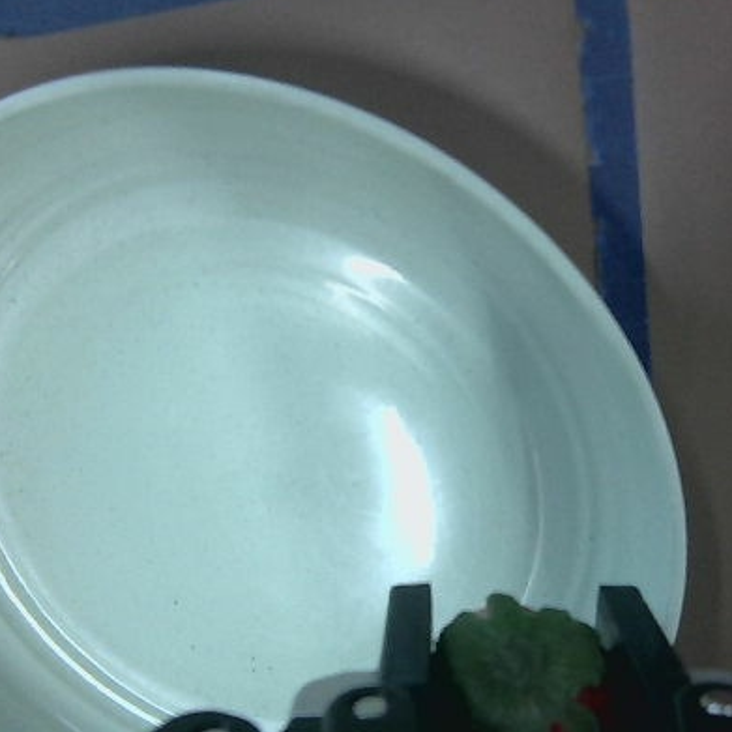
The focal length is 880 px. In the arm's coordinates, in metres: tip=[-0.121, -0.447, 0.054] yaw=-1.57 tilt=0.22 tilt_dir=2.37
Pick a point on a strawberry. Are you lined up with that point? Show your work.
Strawberry: pixel (521, 723)
Where the gripper would land: (519, 641)
Offset right in the image ≈ 0.003 m
Offset up in the image ≈ 0.004 m
Image right, in the arm's axes = (cos(yaw), sin(yaw)) = (cos(-1.57), sin(-1.57)) = (0.001, -1.000)
Image up, in the arm's axes = (-sin(yaw), cos(yaw)) = (1.000, 0.001)
Move = offset right × image right + offset up × image up = 0.003 × (0.001, -1.000) + 0.004 × (1.000, 0.001) = (0.004, -0.003) m
Goal = tip + move = (-0.121, -0.447) + (0.004, -0.003) = (-0.117, -0.450) m
Distance to move = √(0.004² + (-0.003)²) = 0.005 m
Lined up (within 0.02 m)? 0.005 < 0.02, so yes
